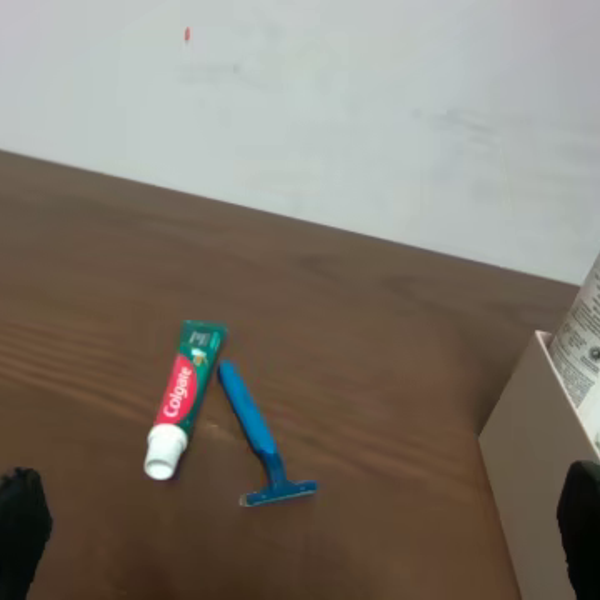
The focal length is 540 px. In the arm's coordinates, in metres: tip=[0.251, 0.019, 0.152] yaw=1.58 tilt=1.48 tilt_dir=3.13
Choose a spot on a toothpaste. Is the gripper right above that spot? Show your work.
Toothpaste: pixel (182, 400)
Spot straight below the gripper: below the picture
Error right in the picture ≈ -0.033 m
Error up in the picture ≈ 0.174 m
Picture right, in the arm's axes = (cos(yaw), sin(yaw)) = (cos(1.58), sin(1.58)) = (-0.009, 1.000)
Picture up, in the arm's axes = (-sin(yaw), cos(yaw)) = (-1.000, -0.009)
Move = error right × picture right + error up × picture up = -0.033 × (-0.009, 1.000) + 0.174 × (-1.000, -0.009) = (-0.174, -0.035) m
Goal = tip + move = (0.251, 0.019) + (-0.174, -0.035) = (0.077, -0.016) m
Length of the move = √((-0.174)² + (-0.035)²) = 0.177 m
Lined up (within 0.02 m)? 0.177 ≥ 0.02, so no
